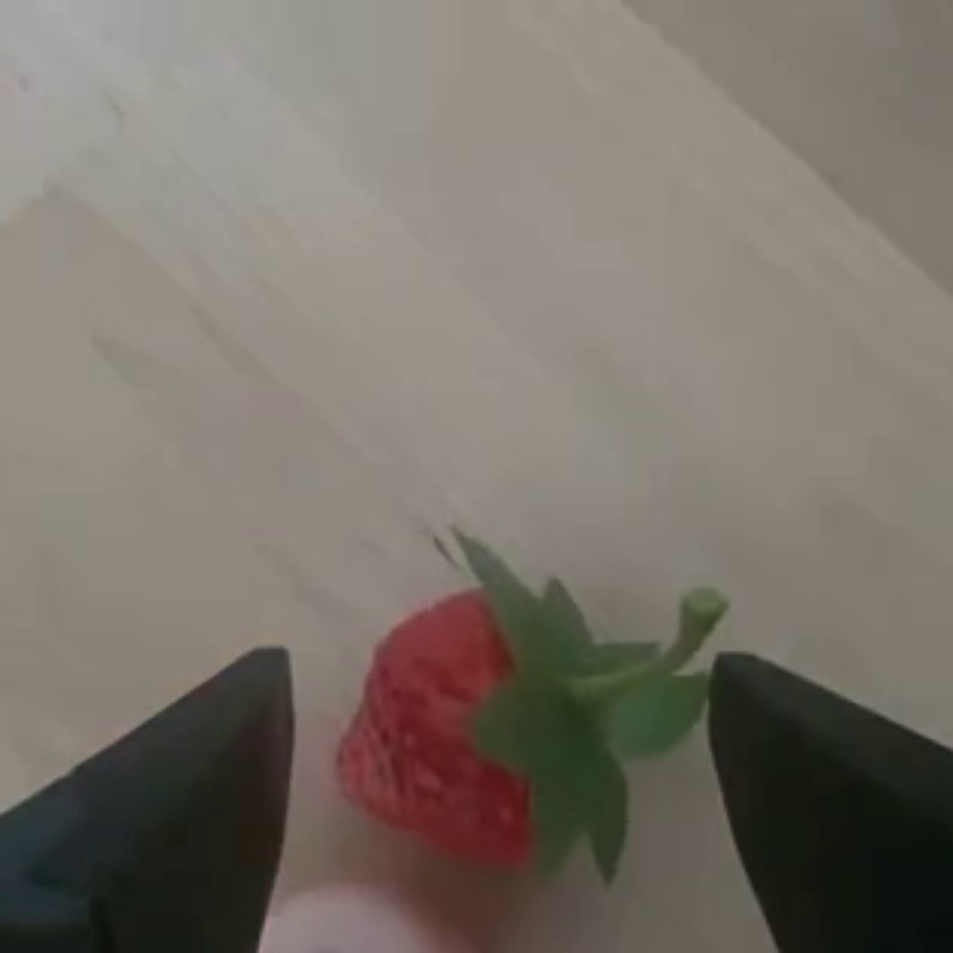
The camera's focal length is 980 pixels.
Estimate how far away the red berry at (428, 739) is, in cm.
11.8
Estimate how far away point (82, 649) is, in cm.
14.3
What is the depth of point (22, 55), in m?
0.163
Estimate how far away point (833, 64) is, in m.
0.140
